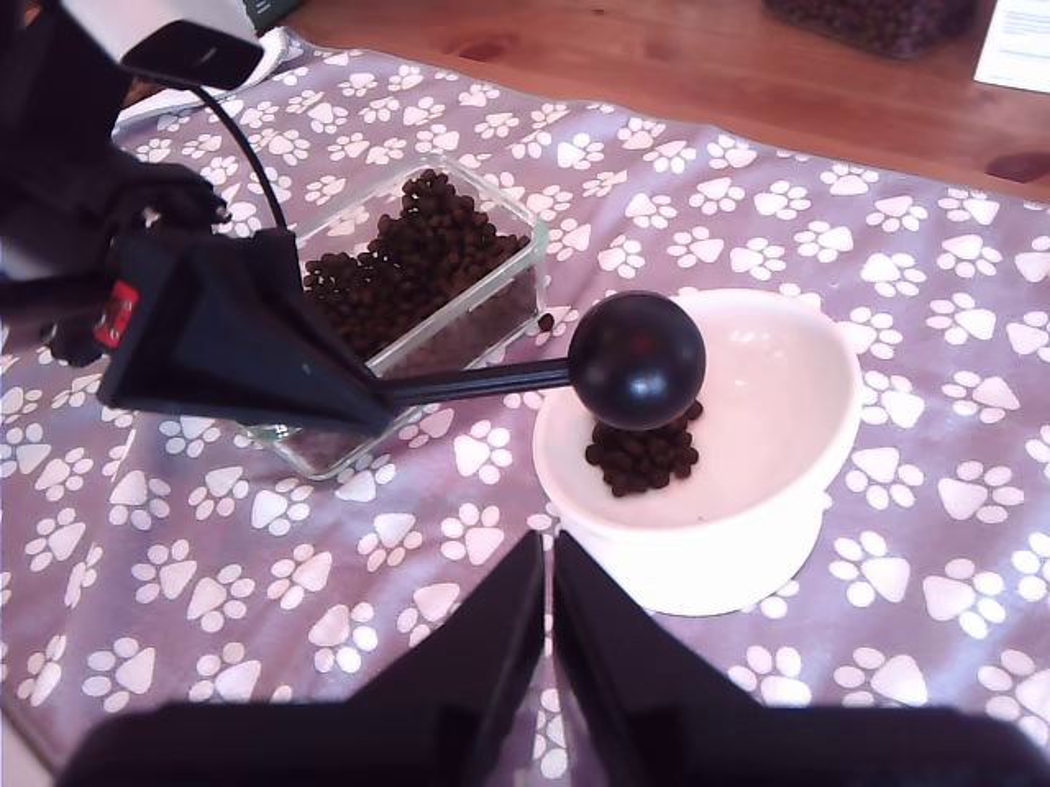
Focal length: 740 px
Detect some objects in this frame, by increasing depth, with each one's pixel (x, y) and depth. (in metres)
1. white bowl: [780, 394]; 0.283 m
2. clear plastic container: [506, 302]; 0.386 m

